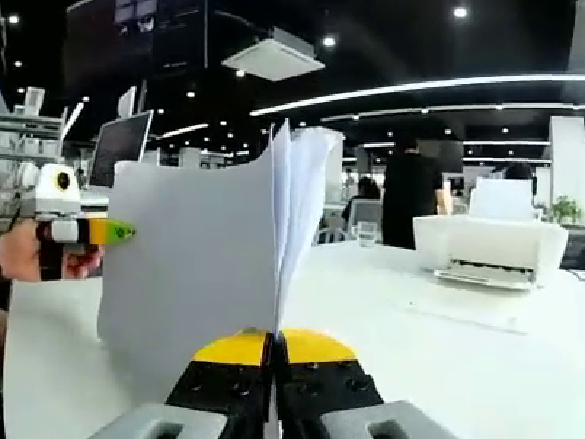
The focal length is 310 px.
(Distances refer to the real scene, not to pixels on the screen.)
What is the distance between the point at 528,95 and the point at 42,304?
579.1cm

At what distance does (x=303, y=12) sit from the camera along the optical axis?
2.728 meters

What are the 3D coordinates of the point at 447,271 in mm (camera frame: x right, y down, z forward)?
(386, 134, 690)

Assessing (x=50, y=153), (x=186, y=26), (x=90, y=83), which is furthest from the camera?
(x=50, y=153)

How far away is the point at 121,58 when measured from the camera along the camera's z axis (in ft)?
2.392

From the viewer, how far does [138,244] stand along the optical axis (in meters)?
0.271

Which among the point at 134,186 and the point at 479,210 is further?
the point at 479,210

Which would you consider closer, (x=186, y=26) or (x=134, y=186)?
(x=134, y=186)

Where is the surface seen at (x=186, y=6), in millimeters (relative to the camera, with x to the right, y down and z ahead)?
(-285, -583, 658)

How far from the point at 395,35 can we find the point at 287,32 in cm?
127.9

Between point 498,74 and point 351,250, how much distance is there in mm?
3853

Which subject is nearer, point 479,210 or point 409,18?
point 479,210

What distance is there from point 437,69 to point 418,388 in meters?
4.475

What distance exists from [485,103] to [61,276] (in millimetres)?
5844

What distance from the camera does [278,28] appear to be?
2892 millimetres

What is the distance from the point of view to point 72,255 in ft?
0.998

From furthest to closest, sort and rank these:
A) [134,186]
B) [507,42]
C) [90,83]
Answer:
[507,42] → [90,83] → [134,186]

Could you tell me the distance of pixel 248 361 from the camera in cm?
8.5

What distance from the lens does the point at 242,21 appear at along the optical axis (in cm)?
275.0

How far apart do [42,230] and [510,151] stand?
7036 millimetres

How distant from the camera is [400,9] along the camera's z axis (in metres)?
2.487

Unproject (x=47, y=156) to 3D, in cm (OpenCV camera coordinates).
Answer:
(-368.9, -87.4, 347.3)

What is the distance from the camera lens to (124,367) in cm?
25.7
